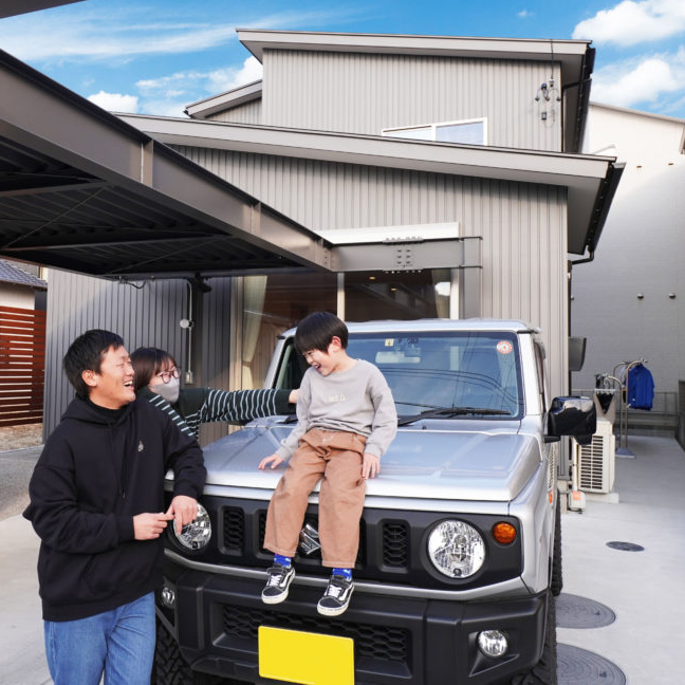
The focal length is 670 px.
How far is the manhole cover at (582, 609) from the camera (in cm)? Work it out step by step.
Endpoints: (556, 611), (616, 615)
Real span ≈ 40.7 cm
Apparent span = sqrt((616 - 556)^2 + (615 - 611)^2) = 60 px
Depth = focal length * real span / apparent span = 670 * 40.7 / 60 = 454.5 cm
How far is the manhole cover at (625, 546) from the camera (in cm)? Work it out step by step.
Endpoints: (606, 544), (644, 548)
Real span ≈ 36.5 cm
Apparent span = sqrt((644 - 606)^2 + (548 - 544)^2) = 38 px
Depth = focal length * real span / apparent span = 670 * 36.5 / 38 = 643.6 cm
